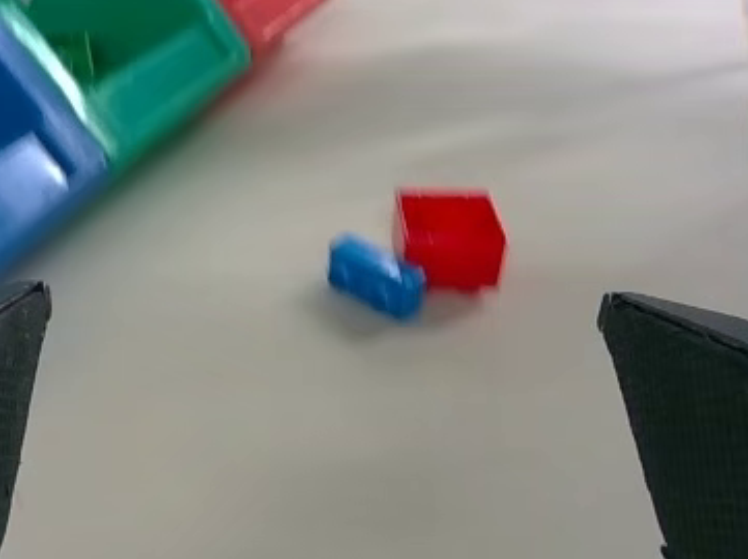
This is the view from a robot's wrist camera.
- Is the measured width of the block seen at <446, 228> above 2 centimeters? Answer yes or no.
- Yes
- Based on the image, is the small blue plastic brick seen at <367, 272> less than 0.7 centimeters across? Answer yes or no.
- No
